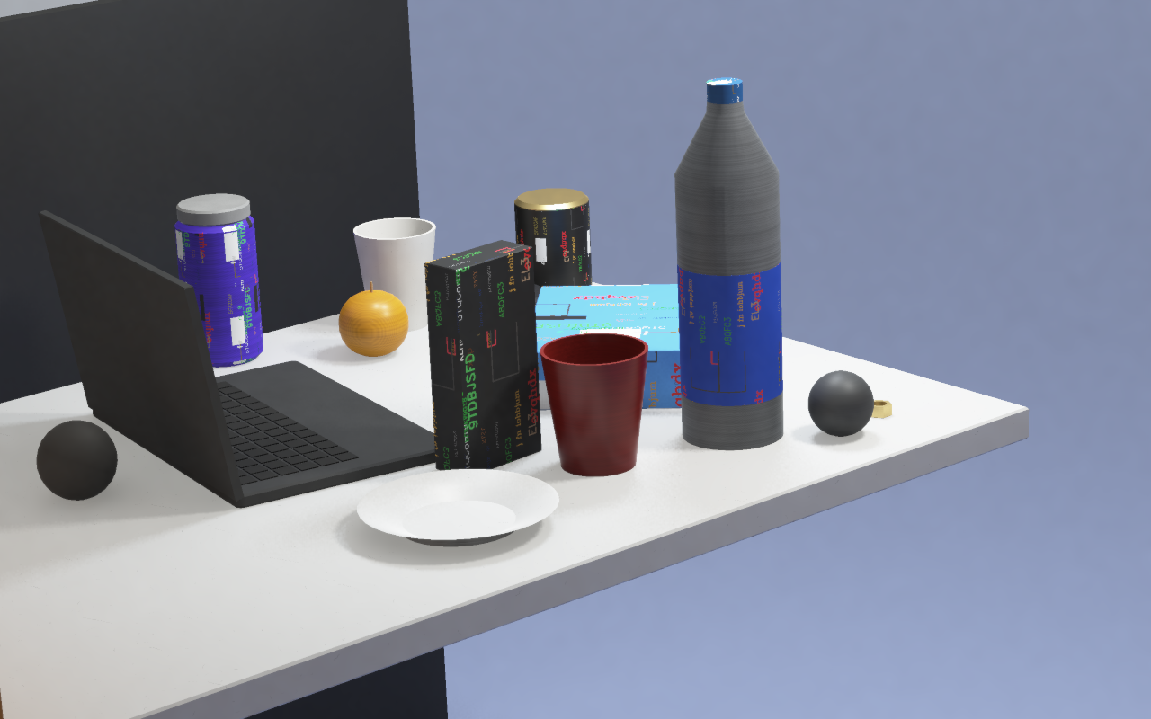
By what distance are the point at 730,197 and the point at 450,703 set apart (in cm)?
129.6

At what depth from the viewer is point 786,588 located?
12.935 feet

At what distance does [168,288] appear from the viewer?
2.423m

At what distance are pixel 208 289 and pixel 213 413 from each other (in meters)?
0.396

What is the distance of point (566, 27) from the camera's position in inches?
297.81

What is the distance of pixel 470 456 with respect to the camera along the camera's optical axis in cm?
251.6

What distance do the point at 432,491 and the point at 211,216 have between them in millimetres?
466

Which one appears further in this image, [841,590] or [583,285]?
[841,590]

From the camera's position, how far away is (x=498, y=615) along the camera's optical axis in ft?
7.483

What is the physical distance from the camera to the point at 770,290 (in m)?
2.533

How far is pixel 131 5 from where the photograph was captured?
118.16 inches

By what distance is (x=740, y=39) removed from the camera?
7332 mm

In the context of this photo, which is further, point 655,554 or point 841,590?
point 841,590

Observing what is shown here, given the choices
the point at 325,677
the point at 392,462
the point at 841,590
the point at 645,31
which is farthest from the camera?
the point at 645,31

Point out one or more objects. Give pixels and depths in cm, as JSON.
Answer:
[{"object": "box", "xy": [484, 356], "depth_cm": 250.5}, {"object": "nut", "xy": [882, 409], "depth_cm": 262.3}]

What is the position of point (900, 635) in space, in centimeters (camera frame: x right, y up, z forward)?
(40.8, -34.7, 377.7)

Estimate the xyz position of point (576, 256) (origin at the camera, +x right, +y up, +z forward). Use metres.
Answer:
(0.001, 0.101, 2.958)

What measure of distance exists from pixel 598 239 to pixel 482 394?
10.264ft
